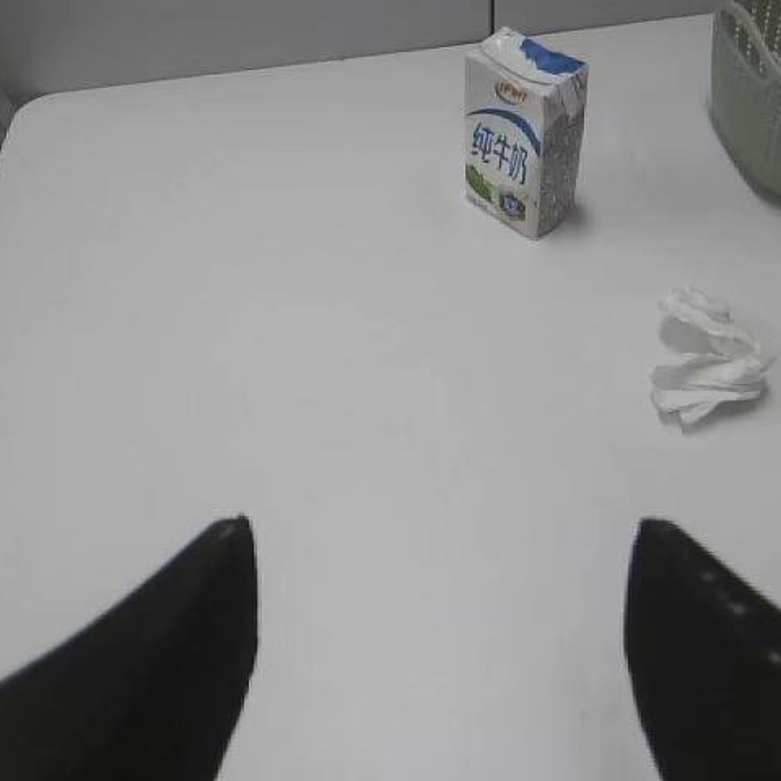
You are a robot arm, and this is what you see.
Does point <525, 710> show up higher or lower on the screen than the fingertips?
lower
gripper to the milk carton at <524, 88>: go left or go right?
right
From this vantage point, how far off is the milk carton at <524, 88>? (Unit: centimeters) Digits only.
42.5
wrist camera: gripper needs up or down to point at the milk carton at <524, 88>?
up
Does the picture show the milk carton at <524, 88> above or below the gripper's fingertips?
above
